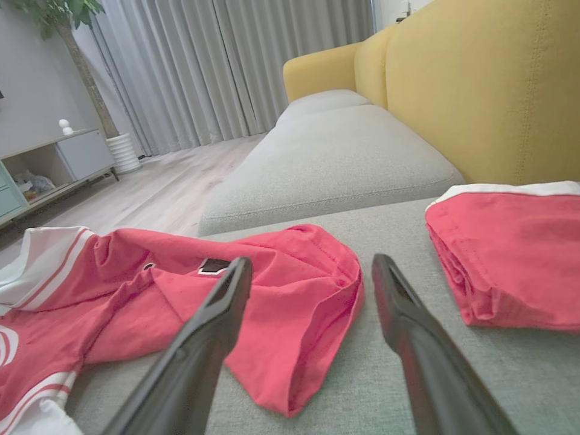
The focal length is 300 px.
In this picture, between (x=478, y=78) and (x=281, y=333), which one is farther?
(x=478, y=78)

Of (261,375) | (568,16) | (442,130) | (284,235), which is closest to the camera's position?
(261,375)

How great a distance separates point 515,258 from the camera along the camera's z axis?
18.4cm

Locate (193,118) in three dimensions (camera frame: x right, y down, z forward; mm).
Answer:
(-1122, -1150, 3630)

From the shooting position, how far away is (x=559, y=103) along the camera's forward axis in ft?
1.39

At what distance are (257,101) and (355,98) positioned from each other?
1.91 meters

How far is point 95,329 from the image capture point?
0.23m

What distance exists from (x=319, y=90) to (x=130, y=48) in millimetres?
2209

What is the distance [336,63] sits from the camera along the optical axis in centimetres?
250.9

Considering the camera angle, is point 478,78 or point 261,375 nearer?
point 261,375

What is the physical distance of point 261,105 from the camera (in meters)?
3.52

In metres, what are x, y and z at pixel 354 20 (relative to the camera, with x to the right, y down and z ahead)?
(0.661, -1.994, 3.105)

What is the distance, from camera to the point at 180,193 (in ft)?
6.77

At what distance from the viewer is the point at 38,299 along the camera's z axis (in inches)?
12.36

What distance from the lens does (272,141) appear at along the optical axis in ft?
3.38

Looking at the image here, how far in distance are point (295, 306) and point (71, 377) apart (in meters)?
0.16

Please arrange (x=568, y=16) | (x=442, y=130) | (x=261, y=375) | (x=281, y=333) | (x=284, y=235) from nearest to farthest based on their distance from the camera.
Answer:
(x=261, y=375), (x=281, y=333), (x=284, y=235), (x=568, y=16), (x=442, y=130)

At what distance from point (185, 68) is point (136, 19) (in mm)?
636

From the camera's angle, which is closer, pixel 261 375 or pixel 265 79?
pixel 261 375

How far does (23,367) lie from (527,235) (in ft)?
1.25

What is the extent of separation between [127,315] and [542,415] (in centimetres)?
28.2

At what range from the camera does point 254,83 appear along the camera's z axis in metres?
3.43

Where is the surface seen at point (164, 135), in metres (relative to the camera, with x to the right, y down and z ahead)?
(-1.502, -0.974, 3.735)
